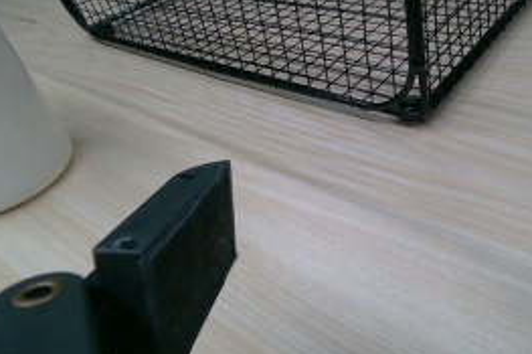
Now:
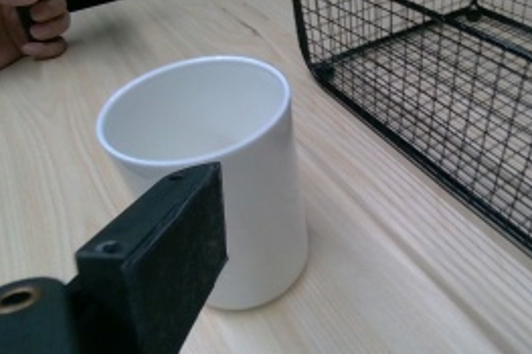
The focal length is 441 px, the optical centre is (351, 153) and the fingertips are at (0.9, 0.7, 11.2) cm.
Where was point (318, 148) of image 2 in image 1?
[94, 84]
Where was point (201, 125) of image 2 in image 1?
out of view
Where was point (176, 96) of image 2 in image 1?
out of view
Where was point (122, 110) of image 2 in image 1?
out of view
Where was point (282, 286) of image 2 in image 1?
[42, 183]
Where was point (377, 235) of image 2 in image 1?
[148, 124]
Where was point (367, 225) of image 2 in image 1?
[139, 120]
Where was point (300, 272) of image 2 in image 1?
[64, 169]
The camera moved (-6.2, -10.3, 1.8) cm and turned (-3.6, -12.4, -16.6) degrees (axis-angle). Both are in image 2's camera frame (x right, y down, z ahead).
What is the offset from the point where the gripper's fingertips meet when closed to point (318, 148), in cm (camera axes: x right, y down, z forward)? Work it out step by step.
In image 1: (94, 84)
Lens distortion: small
Without the rotation = (94, 84) rotated by (3.6, 12.4, 16.6) degrees = (236, 10)
Shift in y = 10 − 148 = -138 px
Pixels from centre = 10 − 153 = -143 px
Depth = (focal length × move down − pixels from centre × move ahead) ÷ shift = (441 × (-10.3) − (-143) × 1.8) ÷ (-138) = (-4542.3 − (-257.4)) ÷ (-138) = -4284.9 ÷ (-138) = 31.0 cm
Right of the camera = (x − centre x) × depth ÷ focal length = (318 − 351) × 31.0 ÷ 441 = -2.3 cm
Down from the camera = (y − centre y) × depth ÷ focal length = (148 − 153) × 31.0 ÷ 441 = -0.4 cm
From the fingertips = (right, down, depth) − fingertips = (-2.3, -0.4, 31.0) − (0.9, 0.7, 11.2) = (-3.2, -1.1, 19.8) cm
Between the fingers? no
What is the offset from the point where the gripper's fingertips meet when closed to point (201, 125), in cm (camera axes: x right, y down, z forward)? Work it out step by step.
In image 1: out of view, so can't triangulate
Estimated depth ≈ 21.1 cm
Right of the camera = (x − centre x) × depth ÷ focal length = (201 − 351) × 21.1 ÷ 441 = -7.2 cm
Down from the camera = (y − centre y) × depth ÷ focal length = (125 − 153) × 21.1 ÷ 441 = -1.3 cm
From the fingertips = (right, down, depth) − fingertips = (-7.2, -1.3, 21.1) − (0.9, 0.7, 11.2) = (-8.1, -2.0, 9.9) cm
Between the fingers? no
